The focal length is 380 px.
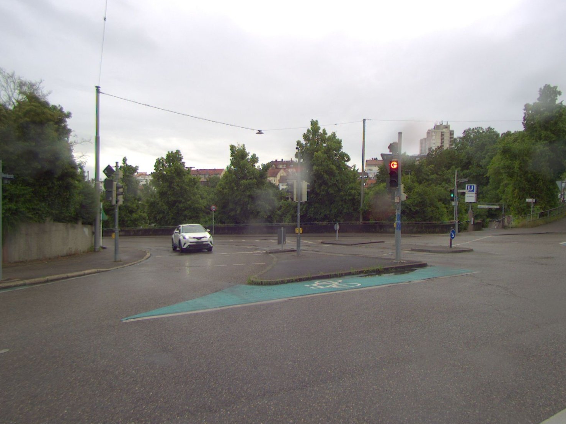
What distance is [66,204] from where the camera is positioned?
16512 millimetres

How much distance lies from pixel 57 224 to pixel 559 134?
39062 millimetres

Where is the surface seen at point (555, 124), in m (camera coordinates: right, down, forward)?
(23.54, -7.27, 33.54)

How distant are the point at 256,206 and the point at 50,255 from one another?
80.2ft

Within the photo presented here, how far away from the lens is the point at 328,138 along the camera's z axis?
36986mm

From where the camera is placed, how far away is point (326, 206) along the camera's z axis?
35.1m

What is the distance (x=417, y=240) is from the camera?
20.6m

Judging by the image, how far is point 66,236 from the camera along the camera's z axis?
17.0 metres

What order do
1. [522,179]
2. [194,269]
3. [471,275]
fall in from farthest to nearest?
[522,179] > [194,269] > [471,275]

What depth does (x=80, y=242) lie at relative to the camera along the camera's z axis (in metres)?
18.8

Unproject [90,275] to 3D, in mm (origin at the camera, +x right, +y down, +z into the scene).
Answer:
(-5516, 1745, 10591)

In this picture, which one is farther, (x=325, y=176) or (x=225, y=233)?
(x=225, y=233)

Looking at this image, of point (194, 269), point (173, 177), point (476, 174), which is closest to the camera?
point (194, 269)

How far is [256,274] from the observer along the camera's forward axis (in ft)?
29.5

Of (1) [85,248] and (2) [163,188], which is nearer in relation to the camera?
(1) [85,248]

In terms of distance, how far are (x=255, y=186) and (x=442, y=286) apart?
32231 mm

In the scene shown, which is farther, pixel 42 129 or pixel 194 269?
pixel 42 129

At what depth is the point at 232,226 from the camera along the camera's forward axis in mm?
39256

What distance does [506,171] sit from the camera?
3612cm

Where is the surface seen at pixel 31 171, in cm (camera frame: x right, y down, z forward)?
(-944, -147, 1380)

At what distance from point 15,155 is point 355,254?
12.7 m

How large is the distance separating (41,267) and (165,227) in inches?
1280

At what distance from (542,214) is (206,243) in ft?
90.2
